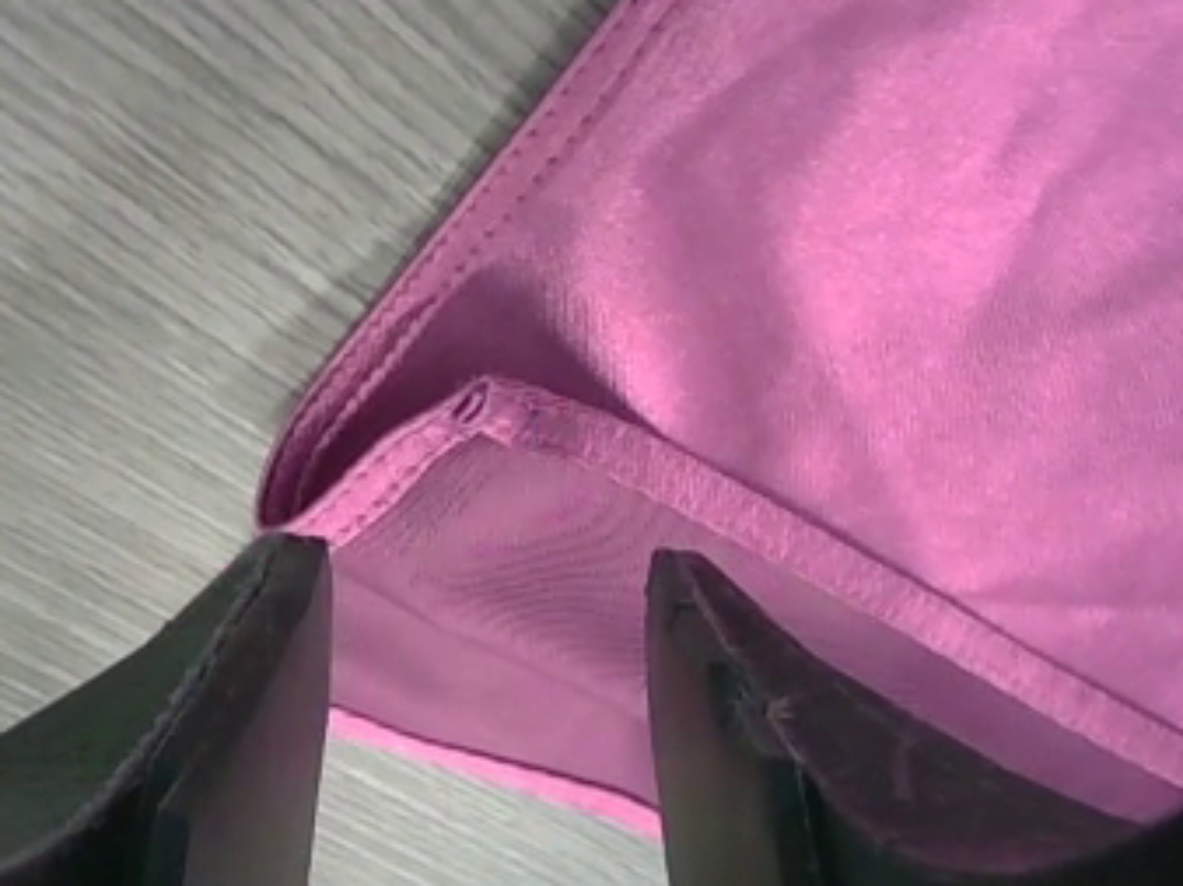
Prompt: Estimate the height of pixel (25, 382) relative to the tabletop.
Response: 0.000 m

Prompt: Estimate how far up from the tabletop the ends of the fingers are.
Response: 0.051 m

